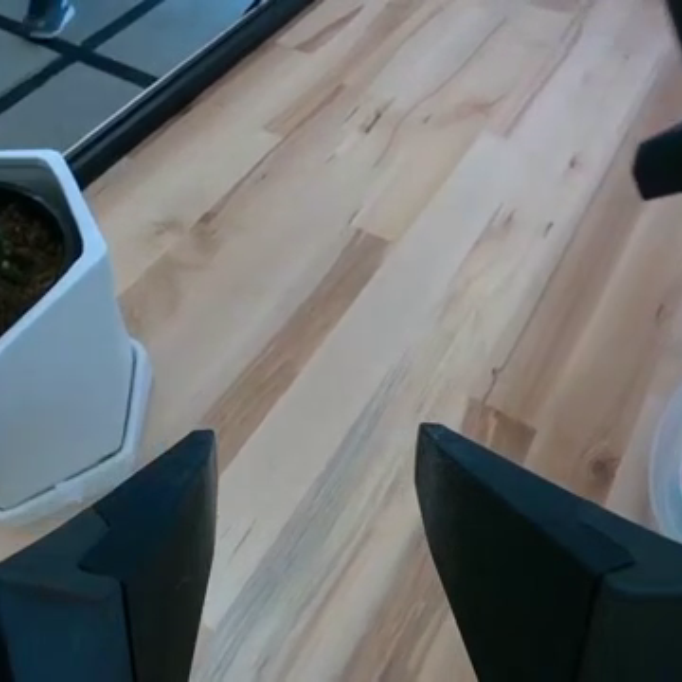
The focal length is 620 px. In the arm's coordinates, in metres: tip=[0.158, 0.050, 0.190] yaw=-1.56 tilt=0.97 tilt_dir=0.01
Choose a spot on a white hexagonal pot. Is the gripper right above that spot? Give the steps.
White hexagonal pot: pixel (16, 427)
Where the gripper would land: (277, 655)
Offset right in the image ≈ -0.106 m
Offset up in the image ≈ 0.068 m
Image right, in the arm's axes = (cos(yaw), sin(yaw)) = (cos(-1.56), sin(-1.56)) = (0.011, -1.000)
Image up, in the arm's axes = (-sin(yaw), cos(yaw)) = (1.000, 0.011)
Move = offset right × image right + offset up × image up = -0.106 × (0.011, -1.000) + 0.068 × (1.000, 0.011) = (0.067, 0.107) m
Target = tip + move = (0.158, 0.050) + (0.067, 0.107) = (0.225, 0.157) m
Length of the move = √(0.067² + 0.107²) = 0.126 m
Lined up (within 0.02 m)? 0.126 ≥ 0.02, so no
